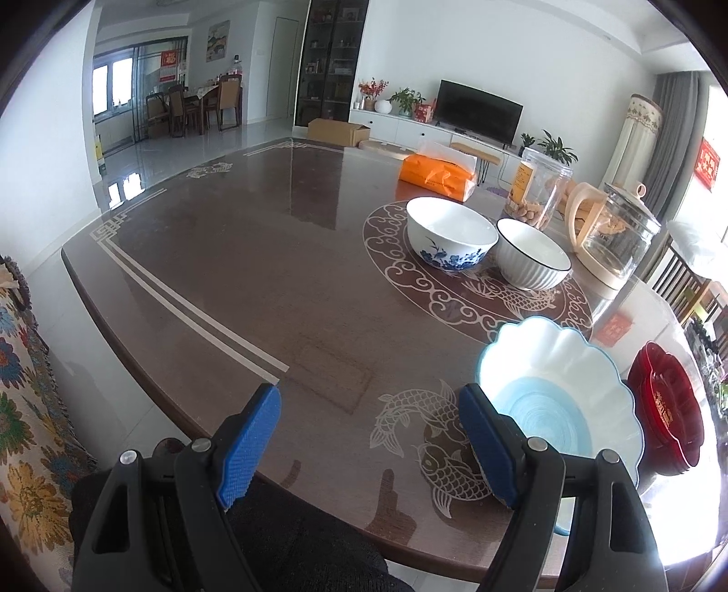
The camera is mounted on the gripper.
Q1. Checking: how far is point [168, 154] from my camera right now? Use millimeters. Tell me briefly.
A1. 2344 millimetres.

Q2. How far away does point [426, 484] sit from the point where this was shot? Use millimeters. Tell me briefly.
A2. 156 millimetres.

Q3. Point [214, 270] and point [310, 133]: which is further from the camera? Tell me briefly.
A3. Probably point [310, 133].

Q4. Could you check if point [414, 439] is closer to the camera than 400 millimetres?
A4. Yes

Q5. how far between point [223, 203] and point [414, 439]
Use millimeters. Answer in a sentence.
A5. My estimate is 410 millimetres.

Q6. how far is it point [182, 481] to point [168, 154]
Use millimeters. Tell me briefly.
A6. Around 3847 millimetres.

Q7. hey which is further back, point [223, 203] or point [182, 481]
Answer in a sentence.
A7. That would be point [223, 203].

